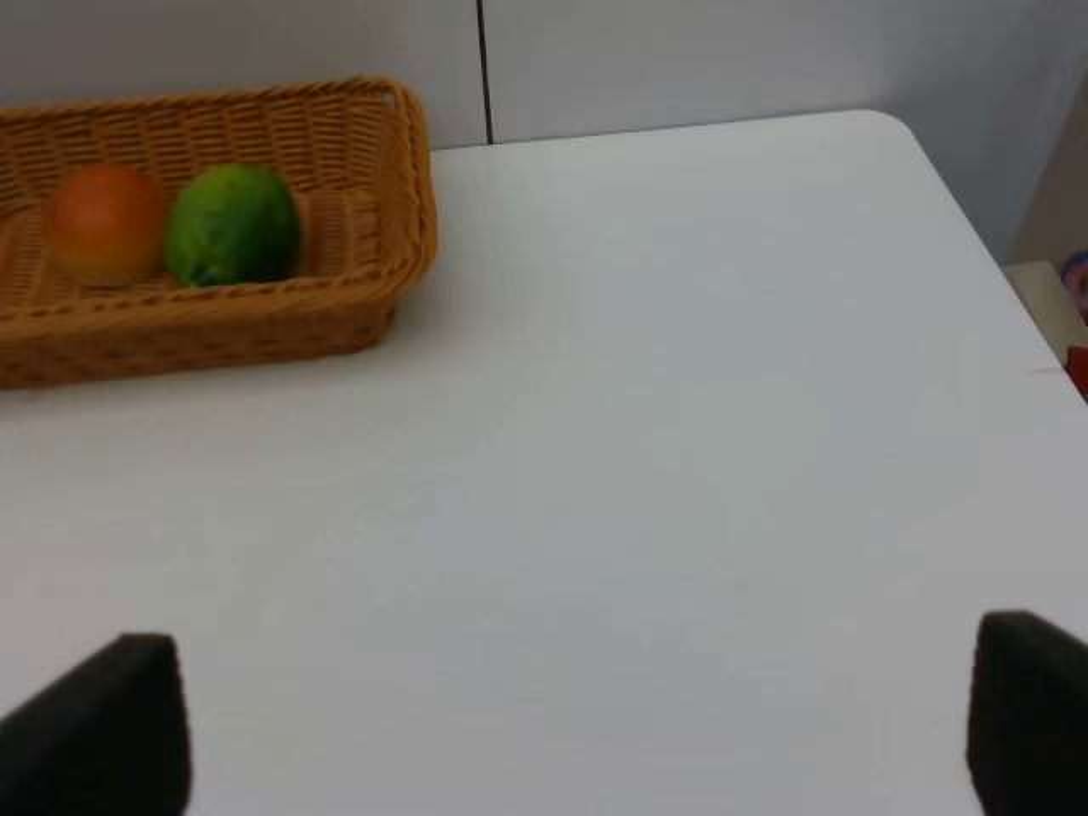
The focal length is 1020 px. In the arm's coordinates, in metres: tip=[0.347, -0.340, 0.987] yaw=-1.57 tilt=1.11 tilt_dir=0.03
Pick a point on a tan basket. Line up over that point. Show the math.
Tan basket: pixel (204, 334)
Going straight down, the gripper lands: below the picture
Error right in the picture ≈ -0.175 m
Error up in the picture ≈ 0.293 m
Picture right, in the arm's axes = (cos(yaw), sin(yaw)) = (cos(-1.57), sin(-1.57)) = (0.001, -1.000)
Picture up, in the arm's axes = (-sin(yaw), cos(yaw)) = (1.000, 0.001)
Move = error right × picture right + error up × picture up = -0.175 × (0.001, -1.000) + 0.293 × (1.000, 0.001) = (0.293, 0.175) m
Goal = tip + move = (0.347, -0.340) + (0.293, 0.175) = (0.640, -0.165) m
Length of the move = √(0.293² + 0.175²) = 0.341 m
Lined up to begin with (within 0.02 m)? 0.341 ≥ 0.02, so no
